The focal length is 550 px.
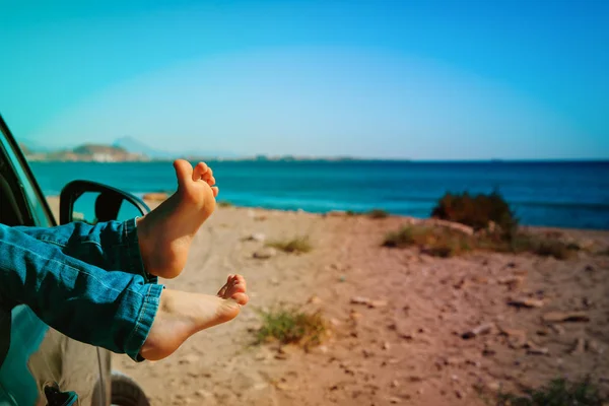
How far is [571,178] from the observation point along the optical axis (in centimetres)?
7419

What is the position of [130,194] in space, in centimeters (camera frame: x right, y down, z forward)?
(-65, -3, 203)

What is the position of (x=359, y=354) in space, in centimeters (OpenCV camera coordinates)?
(47, 128, 461)

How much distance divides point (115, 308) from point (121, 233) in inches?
13.7

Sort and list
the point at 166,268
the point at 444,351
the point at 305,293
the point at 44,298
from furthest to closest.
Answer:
the point at 305,293, the point at 444,351, the point at 166,268, the point at 44,298

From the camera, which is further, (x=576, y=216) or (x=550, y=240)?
(x=576, y=216)

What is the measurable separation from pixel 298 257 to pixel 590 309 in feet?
13.5

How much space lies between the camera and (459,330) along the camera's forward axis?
520 cm

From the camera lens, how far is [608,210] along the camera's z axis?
27.2 metres

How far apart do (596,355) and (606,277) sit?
3.24 m

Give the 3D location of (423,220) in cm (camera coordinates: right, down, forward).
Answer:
(291, 43, 1332)

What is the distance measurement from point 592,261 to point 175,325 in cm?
870

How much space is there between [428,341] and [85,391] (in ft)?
12.6

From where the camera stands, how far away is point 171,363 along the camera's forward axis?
4359mm

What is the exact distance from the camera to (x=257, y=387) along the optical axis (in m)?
3.89

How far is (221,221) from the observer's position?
487 inches

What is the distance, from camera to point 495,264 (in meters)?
8.09

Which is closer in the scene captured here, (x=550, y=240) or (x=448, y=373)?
(x=448, y=373)

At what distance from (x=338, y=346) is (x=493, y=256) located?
482cm

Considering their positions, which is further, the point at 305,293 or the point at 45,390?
the point at 305,293

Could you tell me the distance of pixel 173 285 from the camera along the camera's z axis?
6.64 meters

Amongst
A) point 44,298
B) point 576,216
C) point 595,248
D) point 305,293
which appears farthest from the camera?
point 576,216

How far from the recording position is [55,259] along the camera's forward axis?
1226 mm
